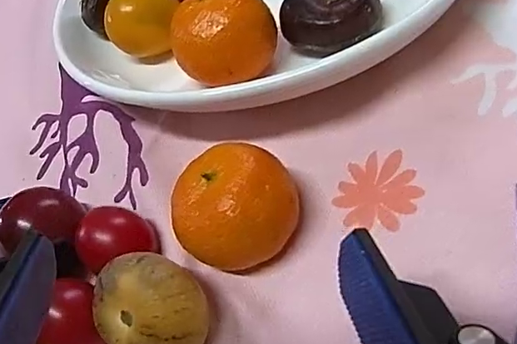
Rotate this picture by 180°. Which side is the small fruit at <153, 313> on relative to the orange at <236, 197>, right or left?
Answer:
right
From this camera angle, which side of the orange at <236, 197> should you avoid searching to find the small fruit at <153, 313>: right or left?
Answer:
right
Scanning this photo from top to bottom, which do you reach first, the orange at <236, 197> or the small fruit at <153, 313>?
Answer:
the orange
